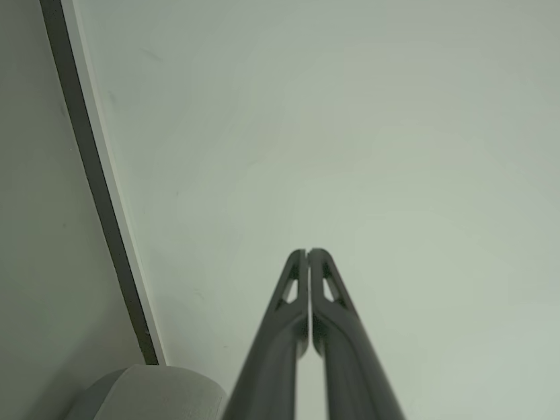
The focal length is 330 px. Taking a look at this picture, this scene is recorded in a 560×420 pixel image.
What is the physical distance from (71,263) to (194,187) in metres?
0.304

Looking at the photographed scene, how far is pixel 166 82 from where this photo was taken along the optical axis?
2.203ft

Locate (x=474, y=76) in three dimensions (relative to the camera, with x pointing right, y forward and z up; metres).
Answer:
(0.368, 0.605, 0.253)

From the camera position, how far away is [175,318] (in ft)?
3.039

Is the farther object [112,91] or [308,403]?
[308,403]

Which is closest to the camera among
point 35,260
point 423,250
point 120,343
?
point 35,260

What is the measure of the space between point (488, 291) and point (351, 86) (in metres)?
0.618

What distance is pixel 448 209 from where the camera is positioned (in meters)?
0.717

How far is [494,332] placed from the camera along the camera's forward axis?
0.842 m

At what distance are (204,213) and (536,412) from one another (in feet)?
4.012

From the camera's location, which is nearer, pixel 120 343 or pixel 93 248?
pixel 93 248

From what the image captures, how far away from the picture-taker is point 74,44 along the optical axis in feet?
2.121

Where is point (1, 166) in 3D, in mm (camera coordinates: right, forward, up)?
(-454, 553, 71)

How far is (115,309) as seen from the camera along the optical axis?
2.845ft

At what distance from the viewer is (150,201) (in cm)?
78.2

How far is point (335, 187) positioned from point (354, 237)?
0.444 feet

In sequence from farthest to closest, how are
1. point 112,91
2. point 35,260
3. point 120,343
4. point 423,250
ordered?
point 120,343
point 423,250
point 112,91
point 35,260

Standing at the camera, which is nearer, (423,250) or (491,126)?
(491,126)

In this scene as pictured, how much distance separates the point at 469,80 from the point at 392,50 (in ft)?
0.521

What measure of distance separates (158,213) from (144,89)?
0.272m

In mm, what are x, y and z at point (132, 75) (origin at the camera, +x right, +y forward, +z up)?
(-286, 672, 263)

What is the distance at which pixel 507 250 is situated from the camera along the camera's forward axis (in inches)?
29.19

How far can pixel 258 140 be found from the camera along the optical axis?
700 millimetres
